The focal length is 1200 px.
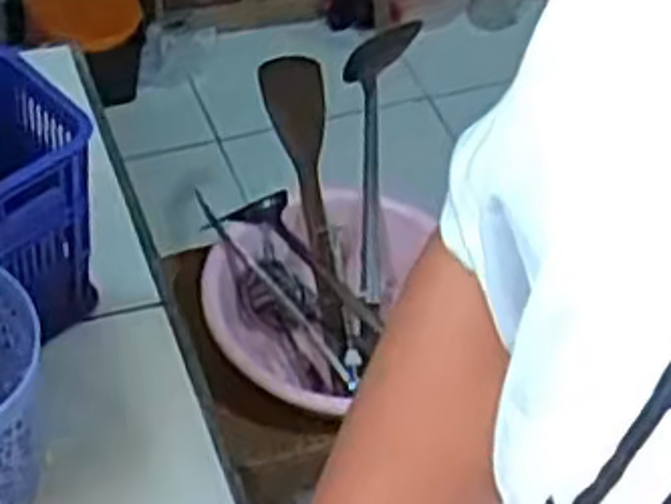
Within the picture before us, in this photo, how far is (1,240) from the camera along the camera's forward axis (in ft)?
2.212

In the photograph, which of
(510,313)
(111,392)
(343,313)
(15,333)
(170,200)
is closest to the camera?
(510,313)

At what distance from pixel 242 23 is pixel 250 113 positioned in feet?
0.648

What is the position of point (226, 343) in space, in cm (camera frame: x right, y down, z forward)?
(-10.9, 9.2, 119.3)

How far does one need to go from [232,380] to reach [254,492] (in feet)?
0.383

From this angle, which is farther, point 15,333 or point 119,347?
point 119,347

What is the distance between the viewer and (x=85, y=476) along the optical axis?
733 millimetres

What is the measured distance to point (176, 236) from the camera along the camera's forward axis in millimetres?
2081

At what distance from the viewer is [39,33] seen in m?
1.946

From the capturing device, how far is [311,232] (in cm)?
122.2

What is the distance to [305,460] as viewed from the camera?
1.176 meters

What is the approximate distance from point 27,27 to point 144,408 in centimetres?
133.9

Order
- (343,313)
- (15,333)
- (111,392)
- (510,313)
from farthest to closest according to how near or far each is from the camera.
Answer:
1. (343,313)
2. (111,392)
3. (15,333)
4. (510,313)

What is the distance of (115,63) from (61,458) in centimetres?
141.4

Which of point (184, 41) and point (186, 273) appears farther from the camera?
point (184, 41)

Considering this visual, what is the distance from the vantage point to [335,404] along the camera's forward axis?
44.59 inches

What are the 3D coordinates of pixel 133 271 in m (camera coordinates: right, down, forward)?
(-0.166, 0.016, 0.975)

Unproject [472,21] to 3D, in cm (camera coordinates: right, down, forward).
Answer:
(25.9, -44.0, 233.9)

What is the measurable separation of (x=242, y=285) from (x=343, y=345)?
12.4 cm

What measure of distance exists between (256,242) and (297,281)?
0.059 m

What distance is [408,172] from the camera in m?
2.211

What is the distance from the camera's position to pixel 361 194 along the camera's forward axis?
1.291m

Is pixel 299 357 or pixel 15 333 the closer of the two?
pixel 15 333
